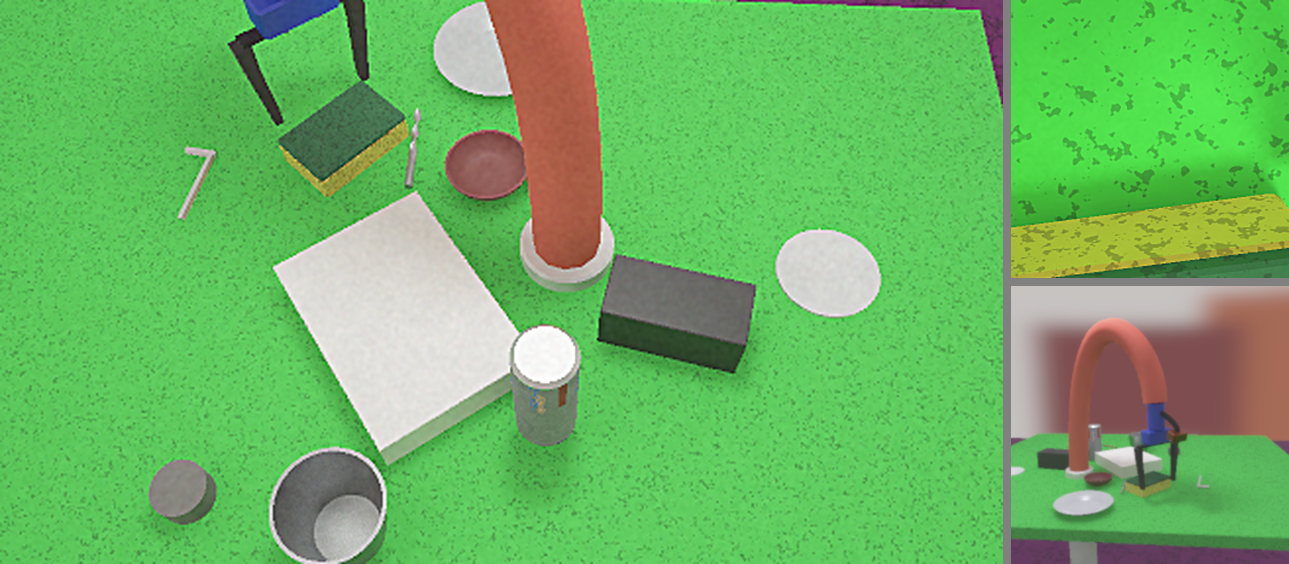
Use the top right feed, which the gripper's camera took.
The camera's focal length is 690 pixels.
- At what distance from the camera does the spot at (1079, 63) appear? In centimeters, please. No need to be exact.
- 17 centimeters from the camera.
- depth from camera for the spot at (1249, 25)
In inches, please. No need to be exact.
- Approximately 7 inches.
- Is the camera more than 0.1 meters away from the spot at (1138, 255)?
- yes
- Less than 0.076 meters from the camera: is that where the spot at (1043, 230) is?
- no
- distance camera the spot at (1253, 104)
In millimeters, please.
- Close to 174 millimeters.
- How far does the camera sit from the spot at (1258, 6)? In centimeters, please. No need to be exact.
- I'd estimate 17 centimeters.
